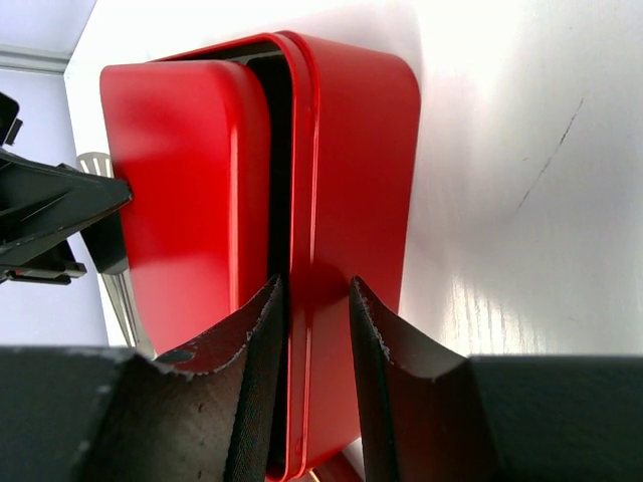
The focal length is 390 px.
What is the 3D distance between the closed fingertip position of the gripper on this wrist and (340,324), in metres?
0.02

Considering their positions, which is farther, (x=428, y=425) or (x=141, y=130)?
(x=141, y=130)

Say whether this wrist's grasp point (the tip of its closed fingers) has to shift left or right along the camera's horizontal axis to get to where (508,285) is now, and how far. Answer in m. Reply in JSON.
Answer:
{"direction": "right", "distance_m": 0.068}

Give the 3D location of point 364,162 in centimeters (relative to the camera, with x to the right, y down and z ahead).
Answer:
(1.5, -2.8, 14.1)

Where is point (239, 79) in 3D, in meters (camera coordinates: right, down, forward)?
(-0.027, -0.051, 0.125)

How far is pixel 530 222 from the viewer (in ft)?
0.42

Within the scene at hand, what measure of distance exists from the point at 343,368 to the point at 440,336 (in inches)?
1.67

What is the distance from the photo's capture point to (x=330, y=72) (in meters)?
0.12

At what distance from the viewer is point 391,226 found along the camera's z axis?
160mm

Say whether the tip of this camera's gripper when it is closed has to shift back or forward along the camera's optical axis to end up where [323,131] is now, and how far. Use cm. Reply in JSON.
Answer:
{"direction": "back", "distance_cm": 2.3}

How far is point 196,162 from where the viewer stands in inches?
5.83

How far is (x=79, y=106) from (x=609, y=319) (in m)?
0.72

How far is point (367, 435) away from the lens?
81mm

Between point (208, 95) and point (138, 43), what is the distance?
12.62 inches

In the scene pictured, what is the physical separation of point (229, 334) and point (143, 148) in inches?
5.80

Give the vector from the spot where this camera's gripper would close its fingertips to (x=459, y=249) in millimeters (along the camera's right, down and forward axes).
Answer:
(55, -15, 1)

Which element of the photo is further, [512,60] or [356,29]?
[356,29]

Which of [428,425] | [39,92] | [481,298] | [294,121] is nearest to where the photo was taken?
[428,425]

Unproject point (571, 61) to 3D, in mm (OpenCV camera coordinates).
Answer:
(73, -52, 114)

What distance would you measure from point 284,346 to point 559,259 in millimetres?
96

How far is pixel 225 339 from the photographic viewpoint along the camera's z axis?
87mm

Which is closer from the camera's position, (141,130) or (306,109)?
(306,109)

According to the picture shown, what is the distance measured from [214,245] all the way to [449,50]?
0.369ft

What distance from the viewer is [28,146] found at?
67.4 centimetres

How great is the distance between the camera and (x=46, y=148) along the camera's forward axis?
27.20 inches

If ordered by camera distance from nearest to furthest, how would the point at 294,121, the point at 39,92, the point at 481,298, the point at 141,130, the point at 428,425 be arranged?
the point at 428,425
the point at 294,121
the point at 481,298
the point at 141,130
the point at 39,92

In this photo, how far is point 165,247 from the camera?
0.20m
